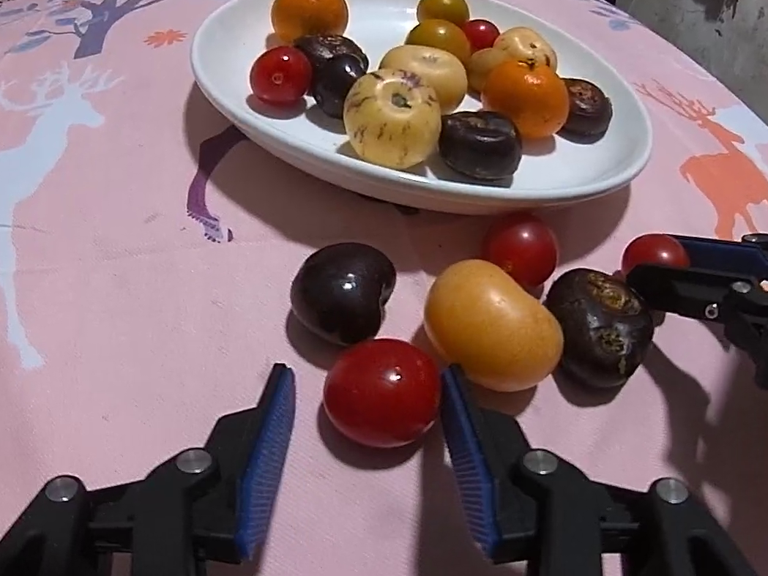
**Question:** Would the dark fruit near 341,288 go between two walls 6.2 cm apart?
**Answer:** yes

**Question:** the red tomato near 381,390 vs the dark fruit near 341,288, which is further away
**Answer:** the dark fruit

**Question:** Let me know the depth of the white plate.
**Answer:** 20.7 cm

